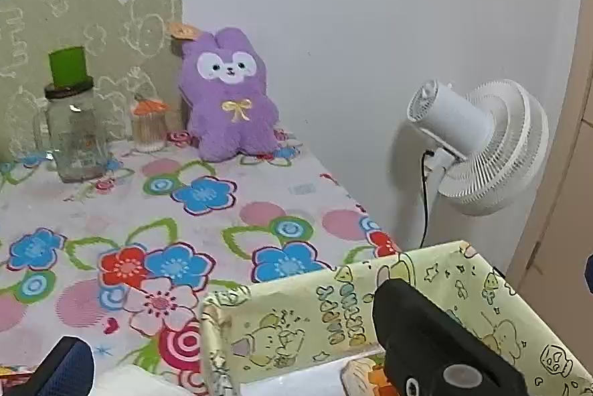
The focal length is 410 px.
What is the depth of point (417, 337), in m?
0.086
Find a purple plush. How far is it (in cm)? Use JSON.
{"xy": [221, 76], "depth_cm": 58.1}
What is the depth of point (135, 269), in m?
0.400
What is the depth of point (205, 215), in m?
0.481
